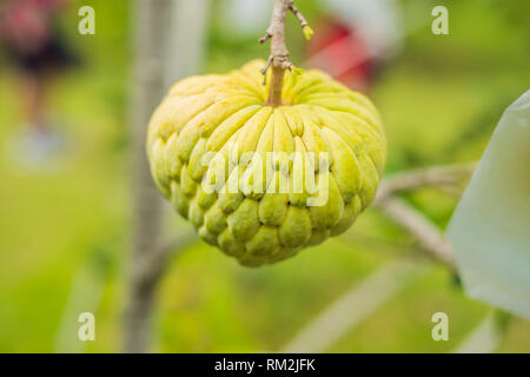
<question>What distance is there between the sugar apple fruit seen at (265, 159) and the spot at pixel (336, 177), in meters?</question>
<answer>0.028 meters</answer>
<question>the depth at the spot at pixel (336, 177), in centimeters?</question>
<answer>32.1 centimeters</answer>
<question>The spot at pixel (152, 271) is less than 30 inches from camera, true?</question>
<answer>Yes</answer>
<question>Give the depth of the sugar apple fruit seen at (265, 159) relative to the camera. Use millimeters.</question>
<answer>319 millimeters</answer>
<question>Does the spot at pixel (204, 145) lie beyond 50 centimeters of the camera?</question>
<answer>No</answer>
